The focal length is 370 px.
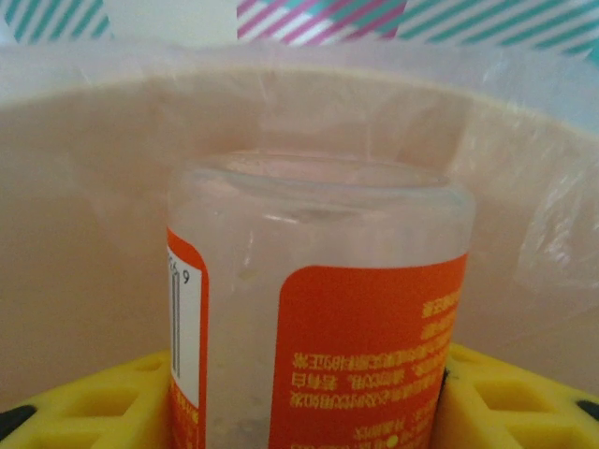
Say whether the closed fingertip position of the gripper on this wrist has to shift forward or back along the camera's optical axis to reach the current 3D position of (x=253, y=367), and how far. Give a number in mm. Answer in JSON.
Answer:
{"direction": "back", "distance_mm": 35}

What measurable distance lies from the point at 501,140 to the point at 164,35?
0.213 metres

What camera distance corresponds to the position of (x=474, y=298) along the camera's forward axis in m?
0.125

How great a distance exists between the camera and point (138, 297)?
0.367 ft

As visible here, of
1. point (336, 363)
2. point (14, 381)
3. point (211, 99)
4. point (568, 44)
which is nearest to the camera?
point (336, 363)

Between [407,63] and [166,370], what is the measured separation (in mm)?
190

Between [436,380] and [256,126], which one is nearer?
[436,380]

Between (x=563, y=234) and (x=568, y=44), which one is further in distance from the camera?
(x=568, y=44)

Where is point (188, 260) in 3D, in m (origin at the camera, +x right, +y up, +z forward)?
(-0.018, -0.006, 0.061)

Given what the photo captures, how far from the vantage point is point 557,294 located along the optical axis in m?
0.110

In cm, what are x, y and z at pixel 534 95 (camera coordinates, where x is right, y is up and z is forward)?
(5.8, 3.2, 8.9)

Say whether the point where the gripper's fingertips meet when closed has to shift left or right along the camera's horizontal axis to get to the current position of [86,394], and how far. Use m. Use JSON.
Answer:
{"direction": "left", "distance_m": 0.039}

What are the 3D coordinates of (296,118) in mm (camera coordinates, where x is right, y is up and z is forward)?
(0, 27, 91)

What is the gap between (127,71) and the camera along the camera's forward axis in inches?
3.12

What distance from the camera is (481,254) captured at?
4.53 inches

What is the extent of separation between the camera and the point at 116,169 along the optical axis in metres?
0.088

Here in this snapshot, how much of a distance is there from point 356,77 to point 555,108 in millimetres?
48

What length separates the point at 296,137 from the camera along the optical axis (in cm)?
9.4

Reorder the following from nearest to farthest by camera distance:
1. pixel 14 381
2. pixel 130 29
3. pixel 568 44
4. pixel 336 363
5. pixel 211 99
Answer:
pixel 336 363
pixel 211 99
pixel 14 381
pixel 568 44
pixel 130 29

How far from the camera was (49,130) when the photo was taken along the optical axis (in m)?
0.075

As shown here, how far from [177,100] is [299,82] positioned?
1.13 inches

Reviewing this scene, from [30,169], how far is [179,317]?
0.155 ft

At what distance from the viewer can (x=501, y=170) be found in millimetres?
97

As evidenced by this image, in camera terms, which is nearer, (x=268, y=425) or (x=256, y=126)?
(x=268, y=425)

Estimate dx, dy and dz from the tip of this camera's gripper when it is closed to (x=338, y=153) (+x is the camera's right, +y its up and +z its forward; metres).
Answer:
(0.010, 0.054, 0.005)

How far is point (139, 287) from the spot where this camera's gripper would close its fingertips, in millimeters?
54

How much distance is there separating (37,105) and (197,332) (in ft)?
0.182
